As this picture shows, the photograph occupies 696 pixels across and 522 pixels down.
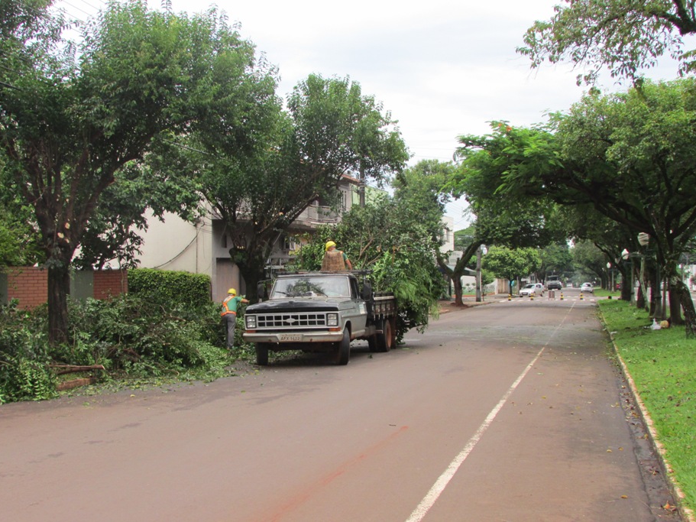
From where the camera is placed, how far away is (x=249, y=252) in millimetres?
26770

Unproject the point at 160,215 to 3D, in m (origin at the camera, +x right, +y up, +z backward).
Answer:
(-5.69, 1.37, -20.91)

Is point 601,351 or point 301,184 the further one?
point 301,184

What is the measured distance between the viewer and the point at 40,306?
16.6 m

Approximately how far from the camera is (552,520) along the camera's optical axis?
5393 millimetres

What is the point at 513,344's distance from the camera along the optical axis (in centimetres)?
2014

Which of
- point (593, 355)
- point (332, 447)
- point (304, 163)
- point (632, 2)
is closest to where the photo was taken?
point (332, 447)

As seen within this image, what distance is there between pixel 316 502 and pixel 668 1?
441 inches

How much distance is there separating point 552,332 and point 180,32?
1701cm

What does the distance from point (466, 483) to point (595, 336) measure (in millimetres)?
18801

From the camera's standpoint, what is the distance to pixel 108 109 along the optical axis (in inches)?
492

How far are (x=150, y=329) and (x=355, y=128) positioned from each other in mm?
12764

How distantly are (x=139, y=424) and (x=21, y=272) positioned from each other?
37.5 ft

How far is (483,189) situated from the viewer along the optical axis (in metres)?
20.6

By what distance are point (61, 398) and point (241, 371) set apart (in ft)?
13.4

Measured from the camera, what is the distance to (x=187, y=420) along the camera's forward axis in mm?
9030

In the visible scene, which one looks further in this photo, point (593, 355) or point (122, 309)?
point (593, 355)

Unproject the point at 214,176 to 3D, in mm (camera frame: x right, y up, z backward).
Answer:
(-4813, 3053, -24895)

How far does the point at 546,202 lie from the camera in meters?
23.1

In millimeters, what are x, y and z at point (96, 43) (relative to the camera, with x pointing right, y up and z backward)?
(-4835, 4174, -13268)

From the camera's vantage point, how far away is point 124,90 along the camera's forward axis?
12.5 m

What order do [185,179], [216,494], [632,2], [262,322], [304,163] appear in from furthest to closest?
[304,163], [185,179], [262,322], [632,2], [216,494]
